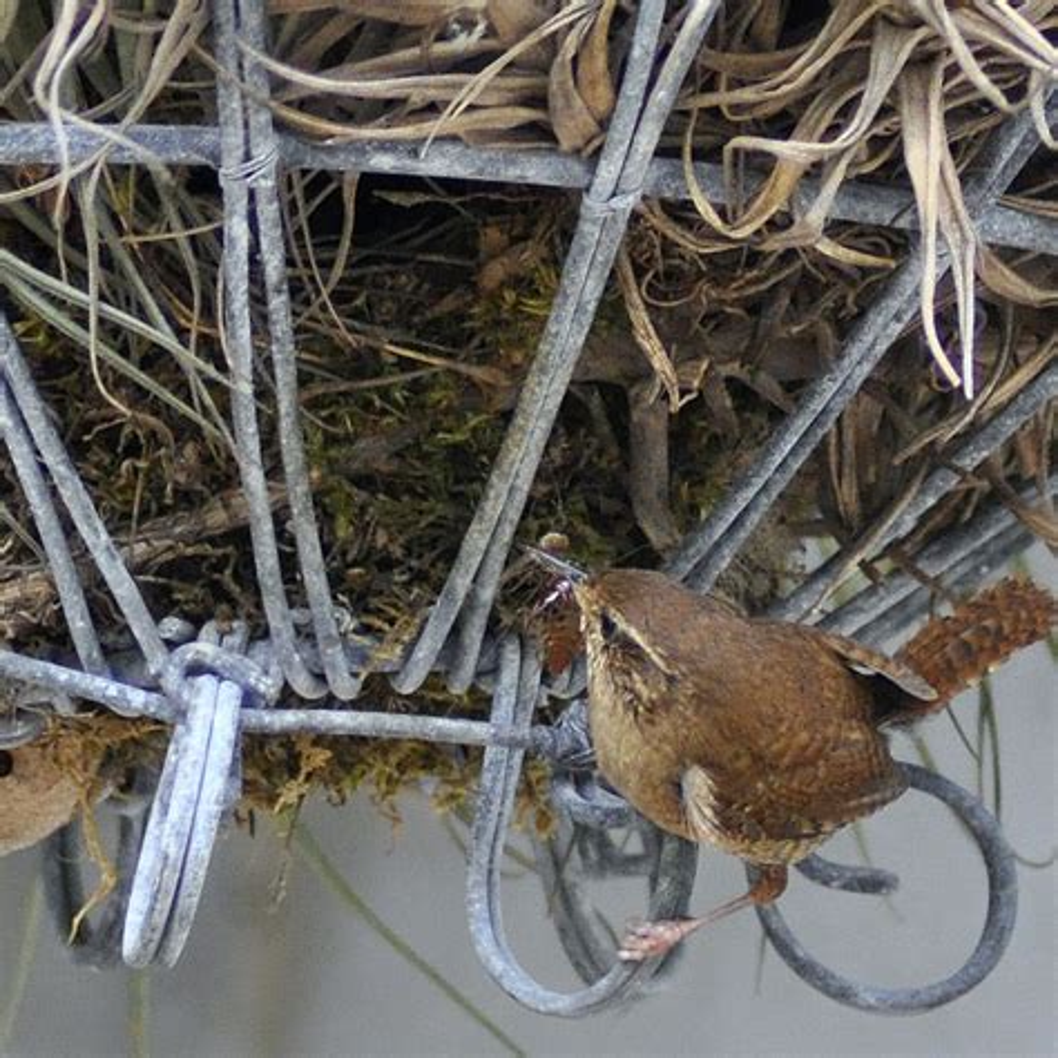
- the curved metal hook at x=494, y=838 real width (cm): 3
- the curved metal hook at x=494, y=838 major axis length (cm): 6
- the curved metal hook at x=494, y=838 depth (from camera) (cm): 53
